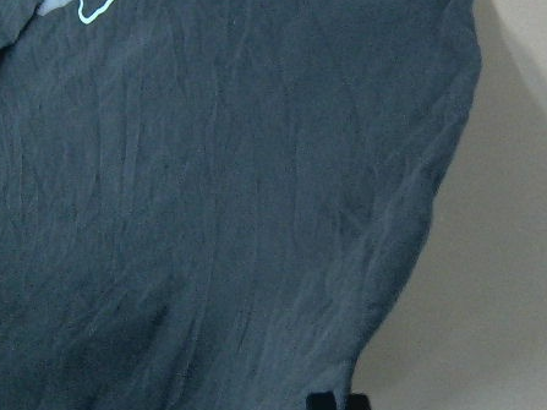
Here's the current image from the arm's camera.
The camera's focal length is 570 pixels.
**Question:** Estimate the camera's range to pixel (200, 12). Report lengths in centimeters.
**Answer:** 40.5 cm

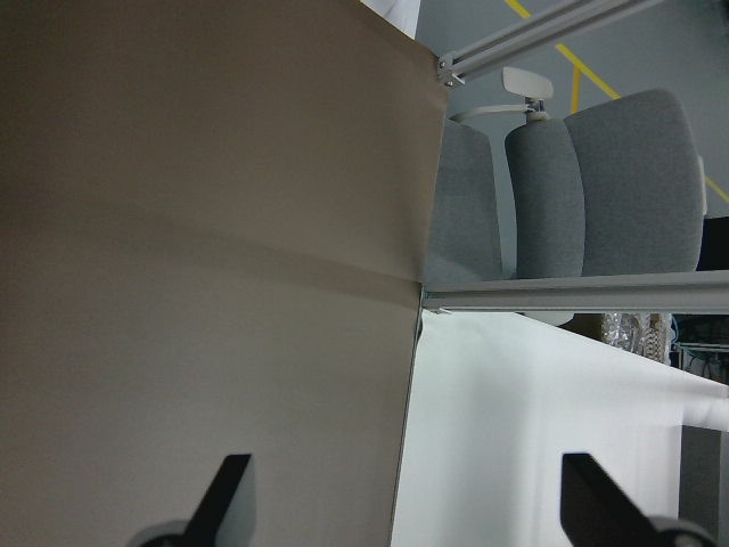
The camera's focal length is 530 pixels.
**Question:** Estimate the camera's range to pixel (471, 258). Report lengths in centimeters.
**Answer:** 122.5 cm

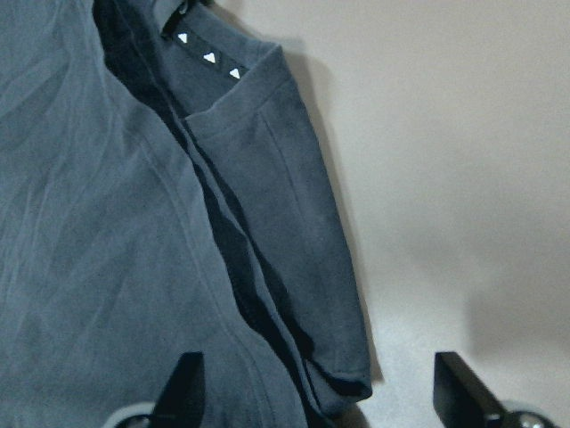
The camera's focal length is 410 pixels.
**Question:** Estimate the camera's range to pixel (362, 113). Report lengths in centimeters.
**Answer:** 18.4 cm

